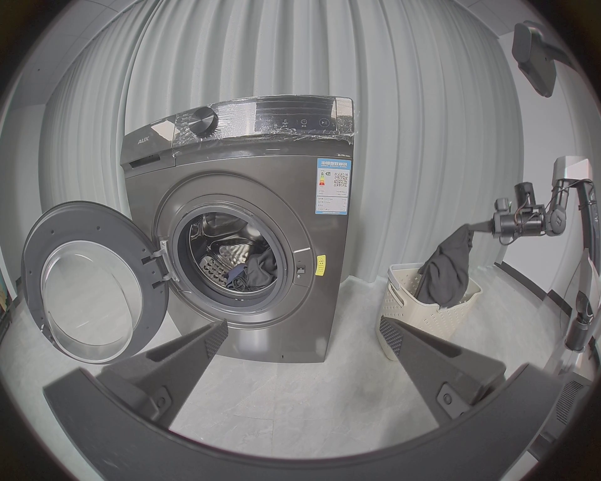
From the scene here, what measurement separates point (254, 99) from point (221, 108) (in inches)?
2.75

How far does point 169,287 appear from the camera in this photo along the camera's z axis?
16.48 inches

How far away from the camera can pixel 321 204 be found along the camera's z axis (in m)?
0.32

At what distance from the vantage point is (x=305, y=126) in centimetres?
25.8

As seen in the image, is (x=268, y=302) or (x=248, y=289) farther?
(x=248, y=289)

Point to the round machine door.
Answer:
(95, 281)

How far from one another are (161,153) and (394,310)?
0.85 metres

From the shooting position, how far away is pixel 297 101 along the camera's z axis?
24.8cm

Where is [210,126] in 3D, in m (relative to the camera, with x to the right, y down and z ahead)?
(-0.172, -0.217, 0.249)

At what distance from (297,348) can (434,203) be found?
1.10 meters

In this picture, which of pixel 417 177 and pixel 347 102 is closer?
pixel 347 102

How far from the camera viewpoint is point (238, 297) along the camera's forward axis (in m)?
0.50

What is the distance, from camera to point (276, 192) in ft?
1.03

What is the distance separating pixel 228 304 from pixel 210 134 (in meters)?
0.45

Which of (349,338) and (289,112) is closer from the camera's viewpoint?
(289,112)

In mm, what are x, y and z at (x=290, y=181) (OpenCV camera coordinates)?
(-19, -113, 305)

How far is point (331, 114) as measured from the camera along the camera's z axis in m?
0.25

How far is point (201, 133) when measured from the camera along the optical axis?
0.825 feet
